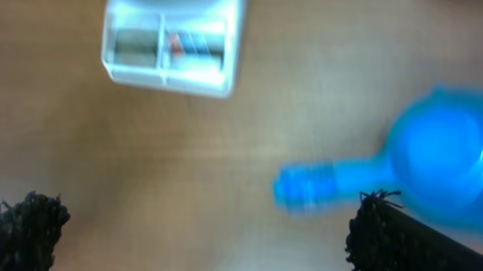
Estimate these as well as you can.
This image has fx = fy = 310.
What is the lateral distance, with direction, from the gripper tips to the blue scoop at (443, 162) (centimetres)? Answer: Just about 17.1cm to the right.
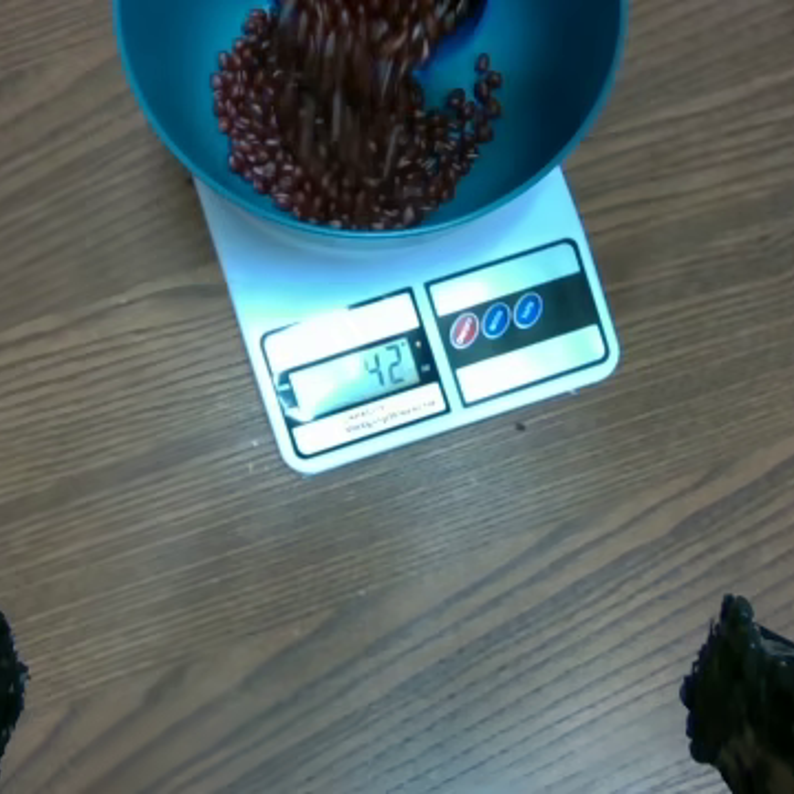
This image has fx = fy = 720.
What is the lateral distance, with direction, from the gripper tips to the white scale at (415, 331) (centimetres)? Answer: Just about 1.9cm to the right.
